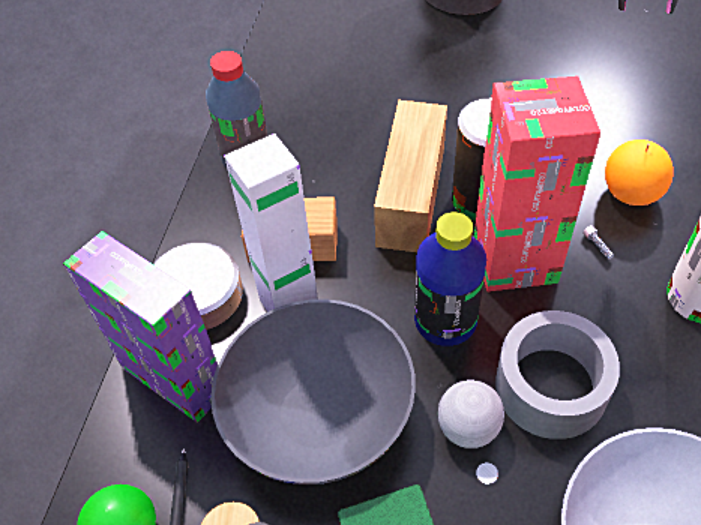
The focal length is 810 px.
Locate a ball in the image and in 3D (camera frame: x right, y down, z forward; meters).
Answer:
(116,522), at (-0.172, 0.193, 0.628)

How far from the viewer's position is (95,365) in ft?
5.020

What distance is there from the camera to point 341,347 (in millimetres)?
746

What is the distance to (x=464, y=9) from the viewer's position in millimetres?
1036

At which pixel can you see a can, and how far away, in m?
[206, 279], 0.776 m

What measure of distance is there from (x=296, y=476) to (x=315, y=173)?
13.95 inches

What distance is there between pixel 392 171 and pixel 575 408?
0.294 m

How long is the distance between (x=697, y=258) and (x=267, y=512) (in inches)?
17.02

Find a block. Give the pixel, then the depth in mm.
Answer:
(410, 176), 801 mm

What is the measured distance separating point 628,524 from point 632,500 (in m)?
0.021

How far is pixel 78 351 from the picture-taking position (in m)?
1.548

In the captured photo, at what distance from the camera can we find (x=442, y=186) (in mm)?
877

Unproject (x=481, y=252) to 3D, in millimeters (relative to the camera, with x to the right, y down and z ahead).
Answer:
(112, -8, 688)

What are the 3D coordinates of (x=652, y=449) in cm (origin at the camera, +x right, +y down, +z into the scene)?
(25.3, 15.7, 66.1)

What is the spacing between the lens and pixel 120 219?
172.8cm

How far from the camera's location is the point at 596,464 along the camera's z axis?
25.65 inches

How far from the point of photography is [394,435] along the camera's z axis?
0.651 meters
